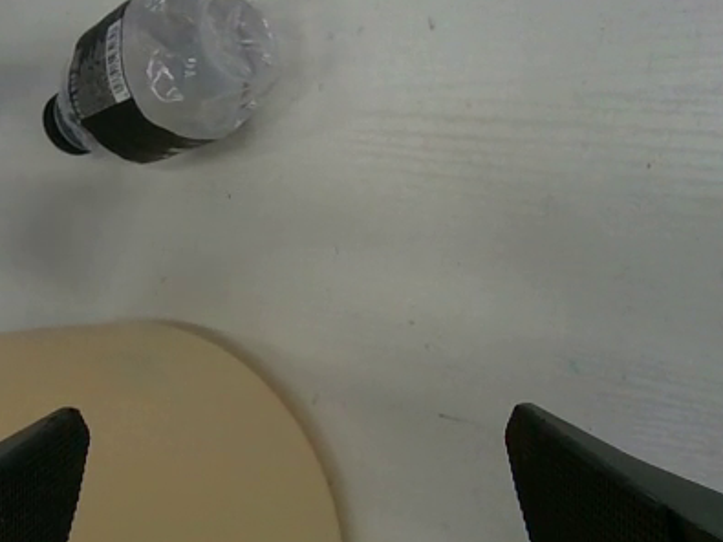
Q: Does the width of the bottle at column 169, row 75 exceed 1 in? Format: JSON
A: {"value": true}
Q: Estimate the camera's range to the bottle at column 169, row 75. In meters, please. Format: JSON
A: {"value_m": 0.259}
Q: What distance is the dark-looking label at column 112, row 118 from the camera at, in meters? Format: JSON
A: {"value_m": 0.286}
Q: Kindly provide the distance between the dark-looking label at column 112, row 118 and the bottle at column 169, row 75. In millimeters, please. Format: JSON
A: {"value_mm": 39}
